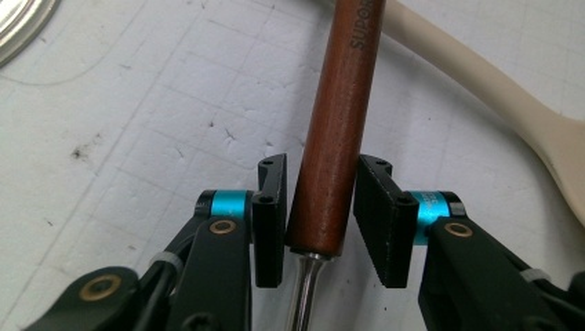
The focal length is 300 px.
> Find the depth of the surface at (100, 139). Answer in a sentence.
Seen from the camera, the surface at (100, 139) lies at a depth of 11.9 cm.
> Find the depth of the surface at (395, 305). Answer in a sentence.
Seen from the camera, the surface at (395, 305) lies at a depth of 10.7 cm.
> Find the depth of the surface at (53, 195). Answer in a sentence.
Seen from the camera, the surface at (53, 195) lies at a depth of 11.1 cm.
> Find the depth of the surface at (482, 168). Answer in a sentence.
Seen from the camera, the surface at (482, 168) lies at a depth of 12.5 cm.
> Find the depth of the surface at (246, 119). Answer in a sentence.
Seen from the camera, the surface at (246, 119) lies at a depth of 12.5 cm.
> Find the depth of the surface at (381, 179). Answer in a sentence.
Seen from the camera, the surface at (381, 179) lies at a depth of 7.8 cm.
